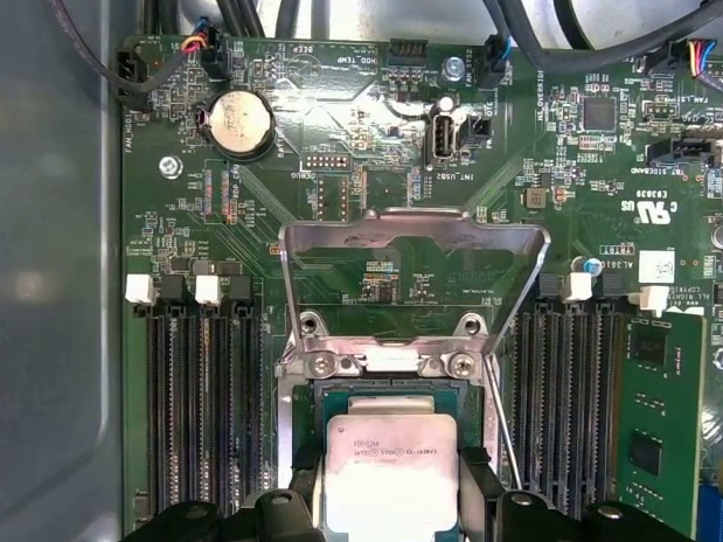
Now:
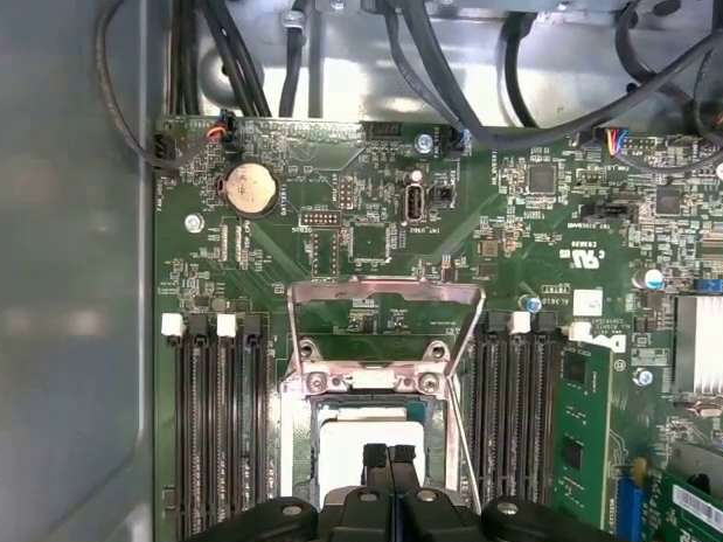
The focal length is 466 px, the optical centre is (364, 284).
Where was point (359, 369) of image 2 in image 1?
[374, 347]
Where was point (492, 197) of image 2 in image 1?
[538, 136]
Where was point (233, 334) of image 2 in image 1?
[216, 301]
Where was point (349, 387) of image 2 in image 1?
[363, 369]
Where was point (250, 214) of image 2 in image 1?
[239, 154]
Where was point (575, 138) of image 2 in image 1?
[641, 62]
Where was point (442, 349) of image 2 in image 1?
[477, 324]
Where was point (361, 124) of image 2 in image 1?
[376, 45]
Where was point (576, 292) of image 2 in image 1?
[642, 253]
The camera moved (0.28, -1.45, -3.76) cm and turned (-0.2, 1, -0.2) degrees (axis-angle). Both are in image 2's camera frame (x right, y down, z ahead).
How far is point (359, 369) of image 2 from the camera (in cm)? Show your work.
Match in image 1: (374, 347)
Lens distortion: small
With the camera's turn undone = (374, 347) rotated by (0.2, -1, 0.2) degrees = (366, 345)
Disparity in y = 345 - 369 = -24 px
Pixels from centre = 345 - 284 = 61 px
Depth = (focal length · move down - pixels from centre · move ahead) / disparity = (466 · (-1.45) - 61 · (-3.76)) / (-24) = (-675.7 - (-229.36)) / (-24) = -446.34 / (-24) = 18.6 cm
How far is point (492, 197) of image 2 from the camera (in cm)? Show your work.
Match in image 1: (538, 136)
Lens distortion: small
With the camera's turn undone = (538, 136) rotated by (0.2, -1, 0.2) degrees = (529, 136)
Disparity in y = 136 - 197 = -61 px
Pixels from centre = 136 - 284 = -148 px
Depth = (focal length · move down - pixels from centre · move ahead) / disparity = (466 · (-1.45) - (-148) · (-3.76)) / (-61) = (-675.7 - 556.48) / (-61) = -1232.18 / (-61) = 20.2 cm
